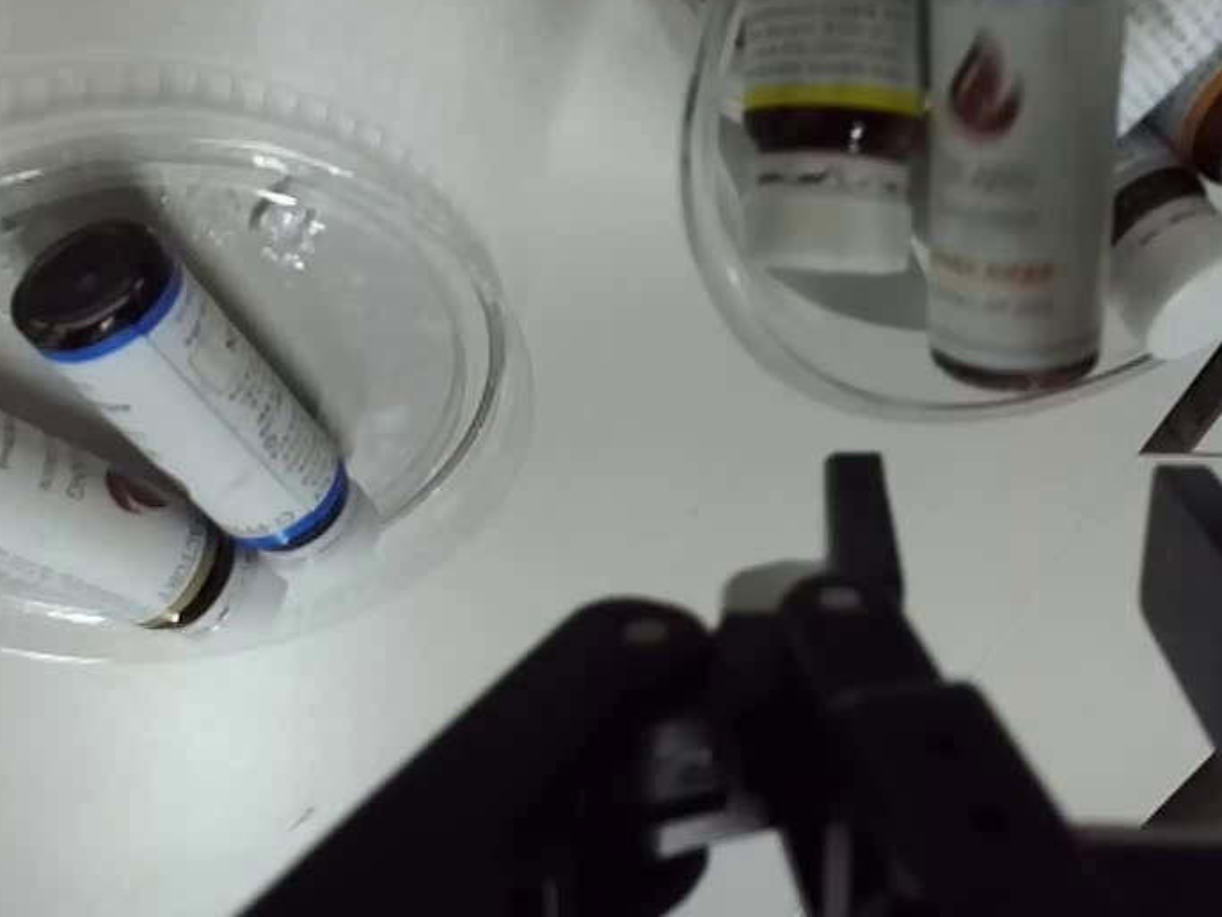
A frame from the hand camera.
What's the actual width across the small cylindrical bottle at pixel <116, 313>? Give it in centimetres. Just the number. 2.3
How much distance separates the camera from the small cylindrical bottle at pixel <116, 313>? Give it in centimetres. Just the number. 18.9
What's the real length of the small cylindrical bottle at pixel <116, 313>, longest dimension? Give it in centimetres. Just the number. 6.6
